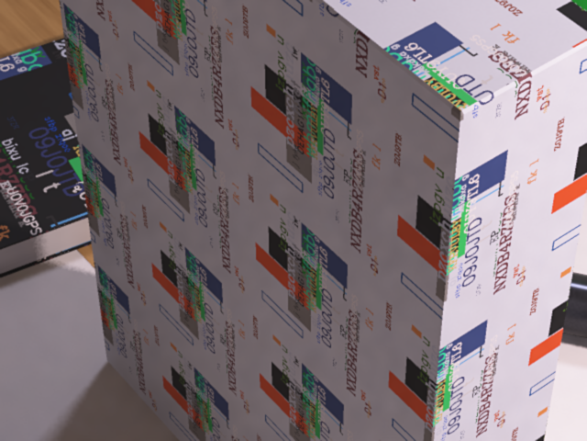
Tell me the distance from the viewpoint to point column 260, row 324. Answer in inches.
22.4
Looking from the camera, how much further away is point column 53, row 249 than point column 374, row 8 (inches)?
12.9
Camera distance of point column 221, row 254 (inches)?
22.4
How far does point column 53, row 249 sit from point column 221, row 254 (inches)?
8.4
